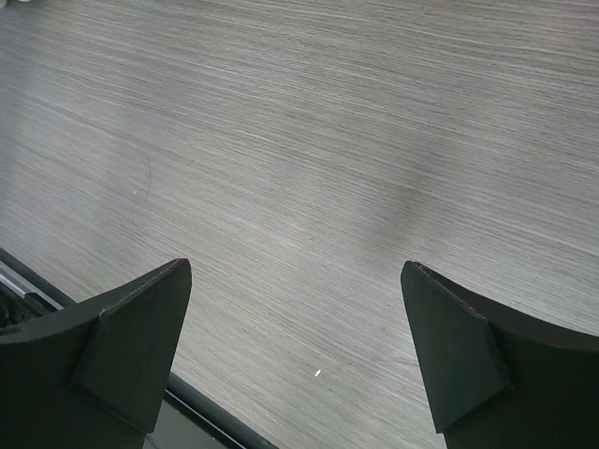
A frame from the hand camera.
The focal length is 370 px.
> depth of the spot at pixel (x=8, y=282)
52.4 cm
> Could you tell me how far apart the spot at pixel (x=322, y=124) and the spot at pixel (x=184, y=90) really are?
16.3 cm
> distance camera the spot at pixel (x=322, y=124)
32.6 cm
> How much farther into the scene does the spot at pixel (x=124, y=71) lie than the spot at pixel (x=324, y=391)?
7.9 cm
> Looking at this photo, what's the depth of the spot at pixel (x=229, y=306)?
37.8 cm
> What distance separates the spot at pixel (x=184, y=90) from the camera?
38.6 cm
